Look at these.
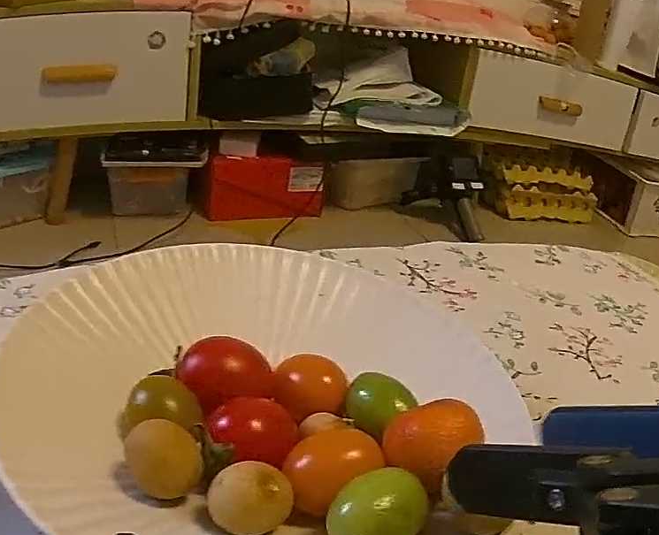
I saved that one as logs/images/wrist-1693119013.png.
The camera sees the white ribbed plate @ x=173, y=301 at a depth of 30 cm.
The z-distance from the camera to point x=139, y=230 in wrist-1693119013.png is 115 cm.
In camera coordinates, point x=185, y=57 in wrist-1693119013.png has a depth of 106 cm.
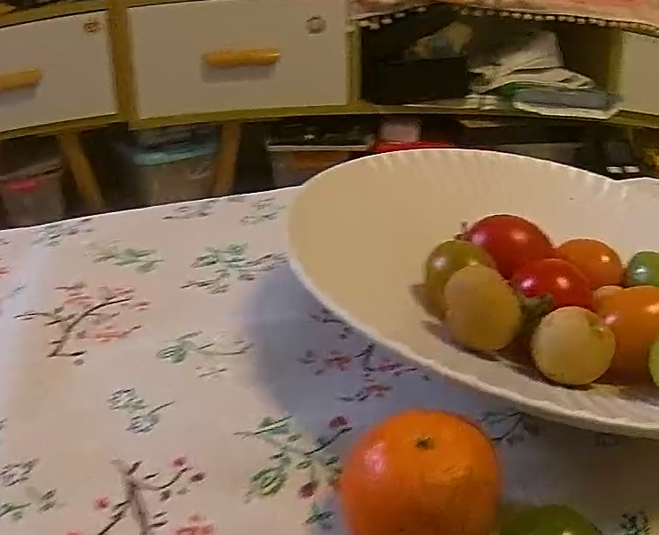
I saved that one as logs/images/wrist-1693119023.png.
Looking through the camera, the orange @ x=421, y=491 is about 15 cm away.
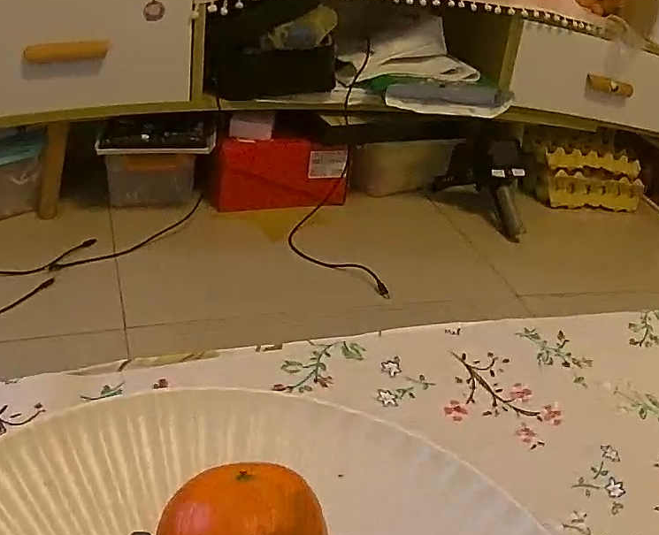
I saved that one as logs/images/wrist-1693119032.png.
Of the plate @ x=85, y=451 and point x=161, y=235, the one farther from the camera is point x=161, y=235.
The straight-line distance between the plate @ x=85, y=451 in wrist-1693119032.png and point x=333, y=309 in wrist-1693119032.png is 74 cm.
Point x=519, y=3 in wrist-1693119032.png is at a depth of 105 cm.
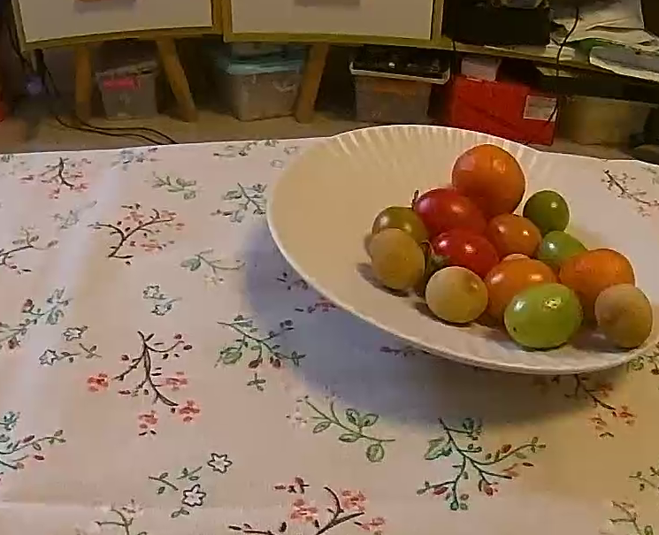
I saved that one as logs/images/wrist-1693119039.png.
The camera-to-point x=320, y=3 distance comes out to 113 cm.
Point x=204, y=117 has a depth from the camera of 131 cm.
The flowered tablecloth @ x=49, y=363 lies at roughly 29 cm from the camera.
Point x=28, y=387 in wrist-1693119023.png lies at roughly 22 cm from the camera.
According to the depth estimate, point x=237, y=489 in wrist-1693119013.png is 20 cm from the camera.
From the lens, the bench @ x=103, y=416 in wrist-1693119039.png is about 27 cm away.
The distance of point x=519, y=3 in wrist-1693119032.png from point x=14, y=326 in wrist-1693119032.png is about 95 cm.
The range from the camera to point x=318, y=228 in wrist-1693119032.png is 110 cm.
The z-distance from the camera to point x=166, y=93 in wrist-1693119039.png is 130 cm.
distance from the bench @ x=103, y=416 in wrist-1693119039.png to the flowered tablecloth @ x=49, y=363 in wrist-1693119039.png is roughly 4 cm
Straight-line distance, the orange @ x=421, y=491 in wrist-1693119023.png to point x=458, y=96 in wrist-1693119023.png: 110 cm.
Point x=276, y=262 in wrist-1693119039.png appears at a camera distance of 35 cm.
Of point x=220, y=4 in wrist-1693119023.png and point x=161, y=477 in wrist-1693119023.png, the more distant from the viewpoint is point x=220, y=4 in wrist-1693119023.png.
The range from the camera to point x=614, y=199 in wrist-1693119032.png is 136 cm.
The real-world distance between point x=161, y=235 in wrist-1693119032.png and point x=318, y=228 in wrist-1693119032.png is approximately 26 cm.
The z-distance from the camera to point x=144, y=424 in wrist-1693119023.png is 20 cm.
